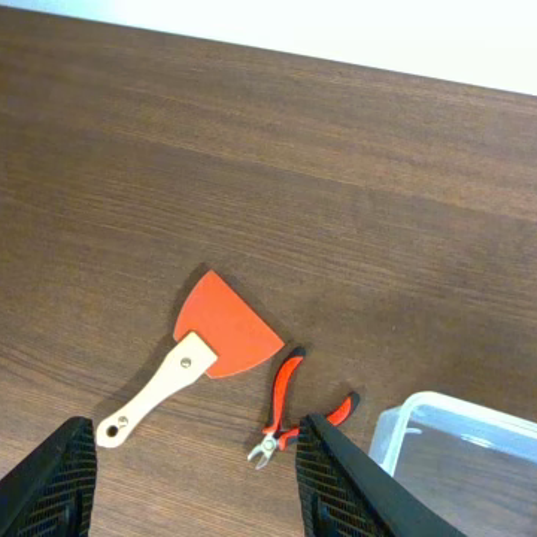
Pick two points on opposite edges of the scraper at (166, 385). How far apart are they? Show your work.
Actual span ≈ 18.2 cm
Edge pixels: (104, 446), (248, 306)
Apparent span = √((248 - 104)² + (446 - 306)²) = 201 px
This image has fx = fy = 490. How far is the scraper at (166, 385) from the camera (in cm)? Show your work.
Depth = focal length · actual span / apparent span = 490 · 18.2 / 201 = 44.4 cm
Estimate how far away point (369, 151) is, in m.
0.510
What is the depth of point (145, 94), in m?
0.550
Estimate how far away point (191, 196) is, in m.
0.508
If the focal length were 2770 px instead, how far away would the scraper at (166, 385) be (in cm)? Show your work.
Depth = focal length · actual span / apparent span = 2770 · 18.2 / 201 = 250.8 cm
